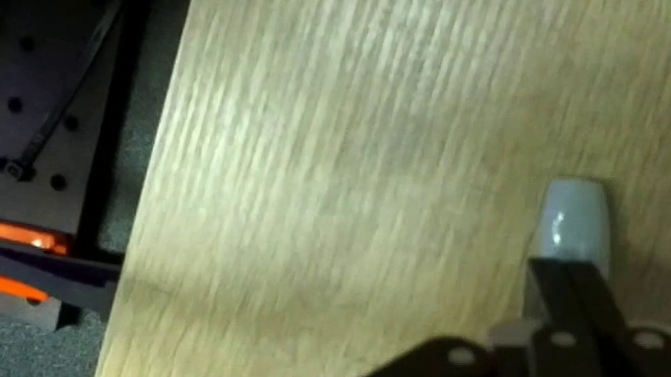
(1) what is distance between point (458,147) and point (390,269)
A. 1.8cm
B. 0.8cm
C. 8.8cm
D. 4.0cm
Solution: D
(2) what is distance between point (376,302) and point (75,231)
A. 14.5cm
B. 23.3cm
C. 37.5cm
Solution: A
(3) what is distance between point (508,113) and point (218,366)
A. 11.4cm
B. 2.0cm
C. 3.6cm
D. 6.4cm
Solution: A
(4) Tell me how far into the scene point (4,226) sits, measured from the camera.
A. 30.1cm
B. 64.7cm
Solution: A
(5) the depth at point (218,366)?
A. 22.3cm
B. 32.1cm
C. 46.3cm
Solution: A
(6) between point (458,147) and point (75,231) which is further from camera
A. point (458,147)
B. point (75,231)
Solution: B
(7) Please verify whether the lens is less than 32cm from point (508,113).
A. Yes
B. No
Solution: A
